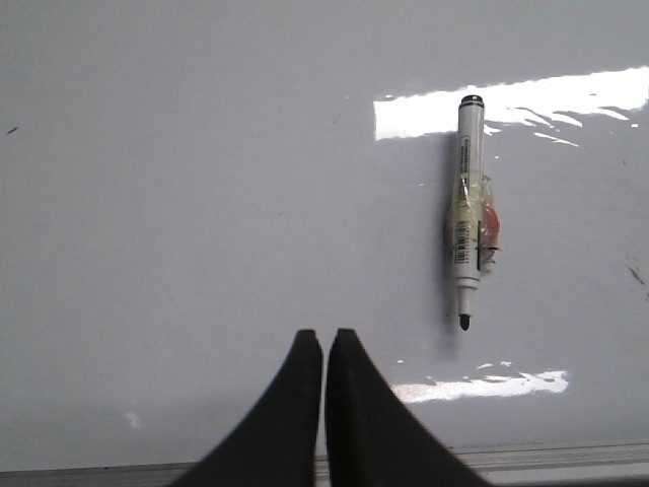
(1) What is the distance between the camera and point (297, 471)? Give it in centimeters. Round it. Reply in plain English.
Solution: Point (297, 471) sits 6 cm from the camera.
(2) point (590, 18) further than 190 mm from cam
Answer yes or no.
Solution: yes
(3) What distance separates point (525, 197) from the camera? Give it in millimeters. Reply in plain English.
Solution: From the viewpoint of this photo, point (525, 197) is 296 mm away.
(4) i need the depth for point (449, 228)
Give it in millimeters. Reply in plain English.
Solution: Seen from the camera, point (449, 228) lies at a depth of 270 mm.
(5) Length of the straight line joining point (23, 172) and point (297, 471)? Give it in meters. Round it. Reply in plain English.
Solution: Between point (23, 172) and point (297, 471), the distance is 0.31 m.
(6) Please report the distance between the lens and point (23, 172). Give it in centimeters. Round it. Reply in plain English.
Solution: In this image, the depth of point (23, 172) is roughly 31 cm.
